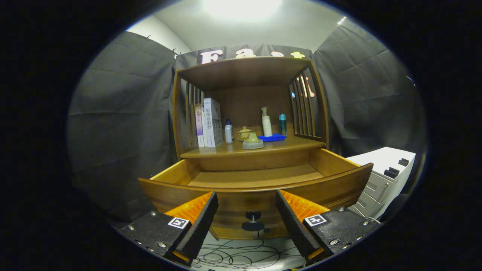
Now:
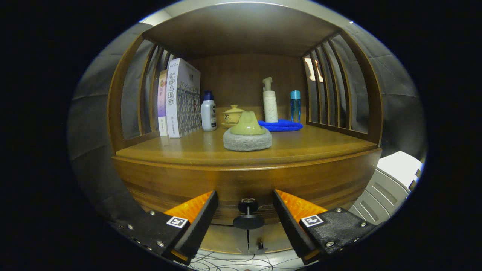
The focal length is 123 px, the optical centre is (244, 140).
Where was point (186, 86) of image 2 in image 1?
[215, 116]
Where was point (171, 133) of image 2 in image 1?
[210, 145]
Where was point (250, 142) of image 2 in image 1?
[254, 145]
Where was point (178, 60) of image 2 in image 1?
[209, 99]
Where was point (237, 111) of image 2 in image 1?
[246, 130]
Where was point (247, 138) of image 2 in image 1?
[252, 144]
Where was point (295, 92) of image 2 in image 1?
[282, 115]
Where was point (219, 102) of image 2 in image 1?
[234, 124]
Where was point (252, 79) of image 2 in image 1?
[254, 106]
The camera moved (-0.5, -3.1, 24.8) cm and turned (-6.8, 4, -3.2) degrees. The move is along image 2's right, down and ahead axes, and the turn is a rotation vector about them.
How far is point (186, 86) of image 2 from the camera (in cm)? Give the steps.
Same point in image 1: (215, 116)
Lens distortion: too large to triangulate
Depth by eye ~ 29.4 cm
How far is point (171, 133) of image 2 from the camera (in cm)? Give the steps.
Same point in image 1: (210, 145)
Lens distortion: too large to triangulate
Depth by eye ~ 27.7 cm
